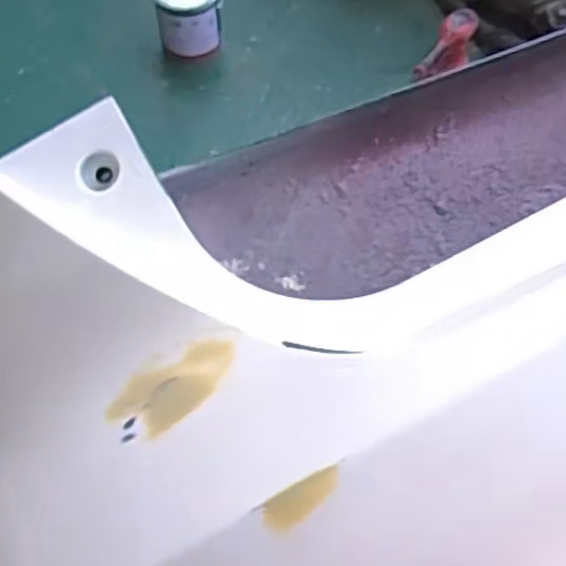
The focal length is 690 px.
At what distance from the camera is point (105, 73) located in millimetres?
1703

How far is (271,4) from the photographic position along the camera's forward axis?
185.8cm

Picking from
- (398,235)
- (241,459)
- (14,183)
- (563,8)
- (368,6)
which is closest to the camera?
(241,459)

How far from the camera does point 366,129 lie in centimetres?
55.1

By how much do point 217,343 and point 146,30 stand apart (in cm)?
157.3

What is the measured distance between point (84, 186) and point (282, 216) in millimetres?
146

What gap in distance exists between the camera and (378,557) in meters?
0.31

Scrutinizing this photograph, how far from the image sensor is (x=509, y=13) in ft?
5.63

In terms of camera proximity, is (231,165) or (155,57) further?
(155,57)

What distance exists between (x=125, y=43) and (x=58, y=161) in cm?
138.9

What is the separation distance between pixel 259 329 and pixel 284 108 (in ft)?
4.55

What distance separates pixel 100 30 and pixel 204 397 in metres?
1.63

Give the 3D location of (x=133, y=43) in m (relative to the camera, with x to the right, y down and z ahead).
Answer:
(-0.376, -0.604, 1.755)

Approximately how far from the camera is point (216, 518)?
326mm

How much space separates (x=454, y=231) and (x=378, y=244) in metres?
0.06

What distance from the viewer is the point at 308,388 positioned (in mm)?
346

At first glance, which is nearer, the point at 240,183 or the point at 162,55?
the point at 240,183

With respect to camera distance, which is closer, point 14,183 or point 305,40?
point 14,183

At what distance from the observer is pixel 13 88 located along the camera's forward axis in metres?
1.72

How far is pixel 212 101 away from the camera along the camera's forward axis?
1.70 m

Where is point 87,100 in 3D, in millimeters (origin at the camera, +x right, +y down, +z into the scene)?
(-461, -433, 1655)

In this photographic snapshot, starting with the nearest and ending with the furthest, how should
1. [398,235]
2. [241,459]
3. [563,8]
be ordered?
1. [241,459]
2. [398,235]
3. [563,8]

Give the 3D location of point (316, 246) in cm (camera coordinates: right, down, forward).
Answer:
(2.5, -2.8, 52.3)
